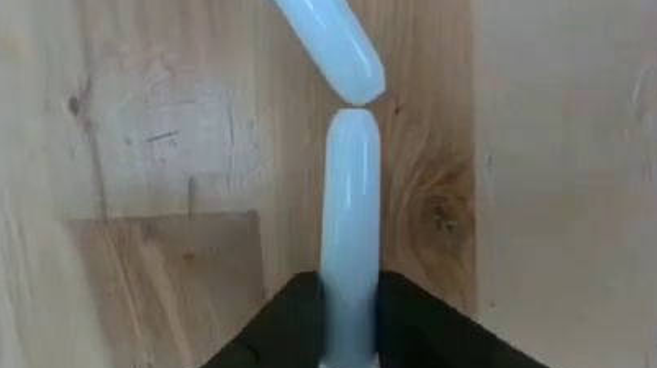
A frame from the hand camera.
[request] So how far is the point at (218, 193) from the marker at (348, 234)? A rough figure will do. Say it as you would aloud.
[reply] twenty-five millimetres
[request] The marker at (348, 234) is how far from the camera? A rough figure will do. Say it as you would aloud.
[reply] ninety-two millimetres
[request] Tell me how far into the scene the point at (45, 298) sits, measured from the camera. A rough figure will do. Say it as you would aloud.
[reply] ninety-nine millimetres
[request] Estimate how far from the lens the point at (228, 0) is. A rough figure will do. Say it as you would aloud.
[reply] ninety-one millimetres
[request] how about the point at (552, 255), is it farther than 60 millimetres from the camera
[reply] yes
